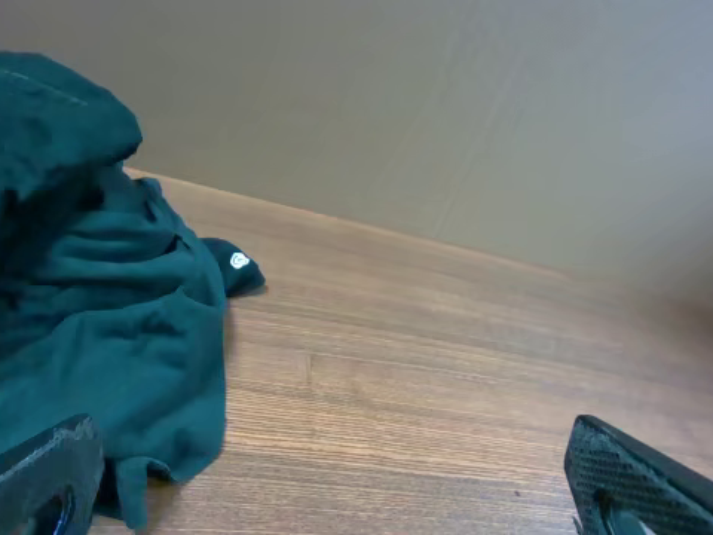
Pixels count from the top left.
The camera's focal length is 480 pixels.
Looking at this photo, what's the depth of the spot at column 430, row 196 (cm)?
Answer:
Close to 64.4 cm.
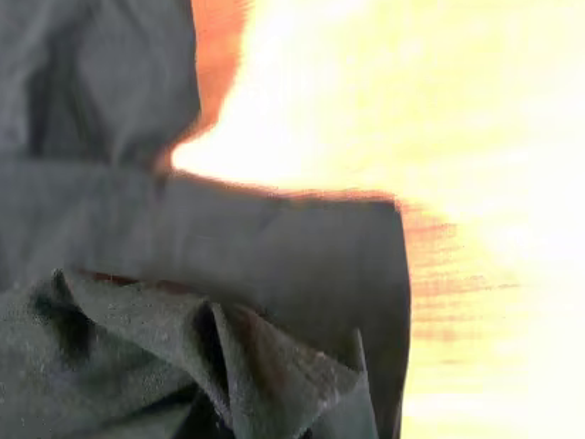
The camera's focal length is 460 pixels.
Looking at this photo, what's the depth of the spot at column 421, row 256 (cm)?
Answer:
Close to 26.5 cm.
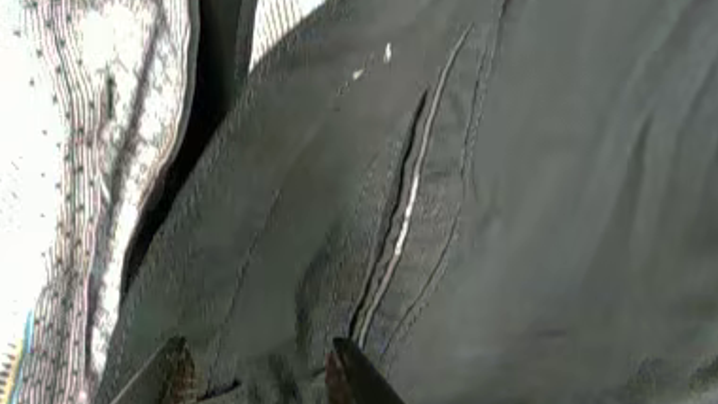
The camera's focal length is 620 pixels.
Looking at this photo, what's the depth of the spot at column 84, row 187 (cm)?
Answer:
Close to 13.4 cm.
